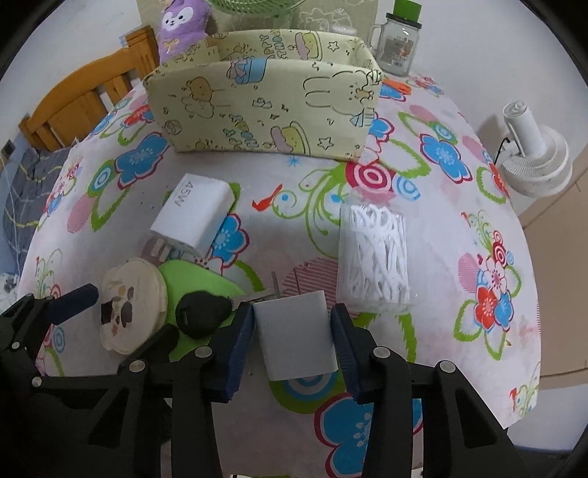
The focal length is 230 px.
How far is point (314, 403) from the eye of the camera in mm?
122

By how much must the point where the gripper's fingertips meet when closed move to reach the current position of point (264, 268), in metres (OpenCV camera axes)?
(-0.021, -0.024, 0.030)

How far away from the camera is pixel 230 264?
160 mm

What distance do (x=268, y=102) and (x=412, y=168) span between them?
0.519ft

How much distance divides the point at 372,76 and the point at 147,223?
218 millimetres

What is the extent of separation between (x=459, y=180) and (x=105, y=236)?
1.282 ft

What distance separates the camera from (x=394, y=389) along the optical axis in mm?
55

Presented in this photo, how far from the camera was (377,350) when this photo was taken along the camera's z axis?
0.074m

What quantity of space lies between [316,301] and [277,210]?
90 mm

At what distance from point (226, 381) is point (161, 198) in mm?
184

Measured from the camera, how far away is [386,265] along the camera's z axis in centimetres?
14.6

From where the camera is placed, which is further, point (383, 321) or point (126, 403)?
point (383, 321)

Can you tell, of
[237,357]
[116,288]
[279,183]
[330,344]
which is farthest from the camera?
[279,183]

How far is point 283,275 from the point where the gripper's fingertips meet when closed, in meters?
0.035

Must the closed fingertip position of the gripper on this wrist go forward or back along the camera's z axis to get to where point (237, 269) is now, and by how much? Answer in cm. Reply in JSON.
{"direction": "forward", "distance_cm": 2.9}

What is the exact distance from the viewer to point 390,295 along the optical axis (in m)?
0.138

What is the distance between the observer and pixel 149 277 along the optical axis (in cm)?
13.5

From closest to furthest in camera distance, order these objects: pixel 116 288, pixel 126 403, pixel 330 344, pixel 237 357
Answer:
pixel 126 403, pixel 237 357, pixel 330 344, pixel 116 288

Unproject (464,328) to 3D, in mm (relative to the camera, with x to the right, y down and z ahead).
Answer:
(142, 63, 139)

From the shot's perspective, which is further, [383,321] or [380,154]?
[380,154]

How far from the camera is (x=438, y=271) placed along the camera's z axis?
0.158 metres

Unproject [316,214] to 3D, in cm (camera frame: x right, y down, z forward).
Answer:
(1.9, -3.0, 17.7)

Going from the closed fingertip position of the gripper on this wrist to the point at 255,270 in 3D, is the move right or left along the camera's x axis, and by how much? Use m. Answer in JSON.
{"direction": "left", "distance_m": 0.027}

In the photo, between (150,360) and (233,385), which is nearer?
(233,385)

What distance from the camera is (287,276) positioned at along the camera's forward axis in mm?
157

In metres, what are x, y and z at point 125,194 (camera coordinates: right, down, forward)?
(-0.179, -0.062, 0.189)

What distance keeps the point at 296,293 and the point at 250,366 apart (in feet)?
0.191
